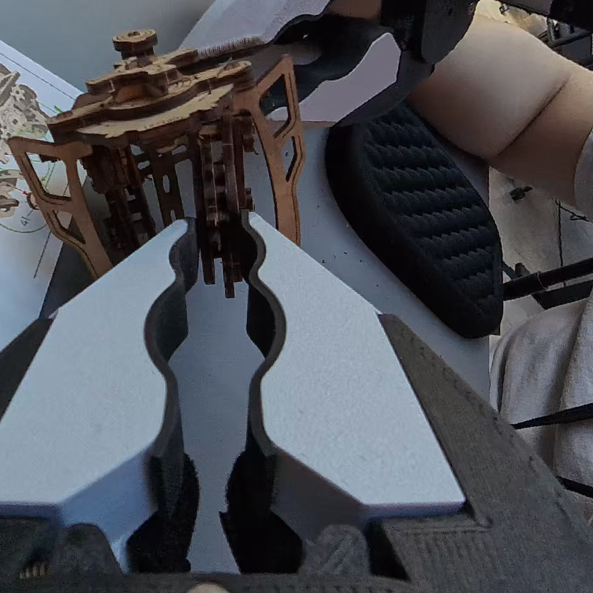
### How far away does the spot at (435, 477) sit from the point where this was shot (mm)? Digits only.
72

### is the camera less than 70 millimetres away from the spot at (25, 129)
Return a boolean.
false

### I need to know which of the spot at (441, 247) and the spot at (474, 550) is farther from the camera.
spot at (441, 247)

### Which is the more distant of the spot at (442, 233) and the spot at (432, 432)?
spot at (442, 233)

